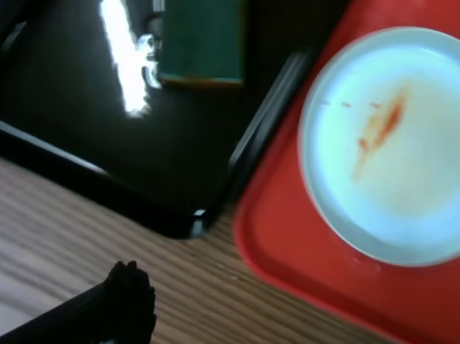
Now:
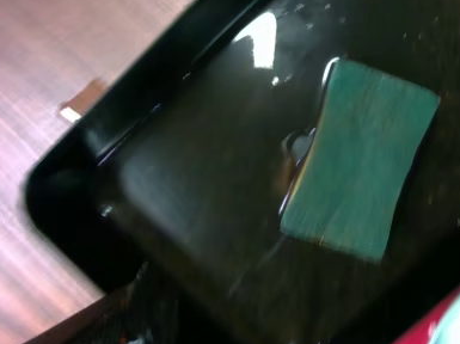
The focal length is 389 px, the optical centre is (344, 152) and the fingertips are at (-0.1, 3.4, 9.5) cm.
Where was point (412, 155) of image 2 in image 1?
out of view
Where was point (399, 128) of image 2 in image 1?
out of view
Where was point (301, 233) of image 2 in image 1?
[173, 75]
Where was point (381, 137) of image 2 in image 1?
out of view
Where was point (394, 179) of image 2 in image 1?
[230, 16]
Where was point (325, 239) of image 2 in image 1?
[193, 77]
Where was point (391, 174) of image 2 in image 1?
[224, 11]
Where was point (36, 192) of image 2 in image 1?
out of view
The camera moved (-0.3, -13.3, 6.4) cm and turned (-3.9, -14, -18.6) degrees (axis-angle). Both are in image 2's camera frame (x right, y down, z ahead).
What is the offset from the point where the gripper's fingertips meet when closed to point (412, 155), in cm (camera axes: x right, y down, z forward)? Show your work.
Same point in image 1: out of view, so can't triangulate
Estimated depth ≈ 19.6 cm
Right of the camera = (x - centre x) * depth / focal length = (412 - 344) * 19.6 / 389 = 3.4 cm
Down from the camera = (y - centre y) * depth / focal length = (155 - 152) * 19.6 / 389 = 0.2 cm
Offset = (right, down, depth) - fingertips = (3.4, 0.2, 19.6) - (-0.1, 3.4, 9.5) = (3.5, -3.2, 10.1) cm
Would the fingertips close on that exact spot? no
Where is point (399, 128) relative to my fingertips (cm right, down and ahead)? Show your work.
Same point in image 1: out of view, so can't triangulate
Estimated depth ≈ 19.4 cm
Right of the camera = (x - centre x) * depth / focal length = (399 - 344) * 19.4 / 389 = 2.7 cm
Down from the camera = (y - centre y) * depth / focal length = (128 - 152) * 19.4 / 389 = -1.2 cm
Offset = (right, down, depth) - fingertips = (2.7, -1.2, 19.4) - (-0.1, 3.4, 9.5) = (2.8, -4.6, 9.9) cm
Would the fingertips close on that exact spot? no
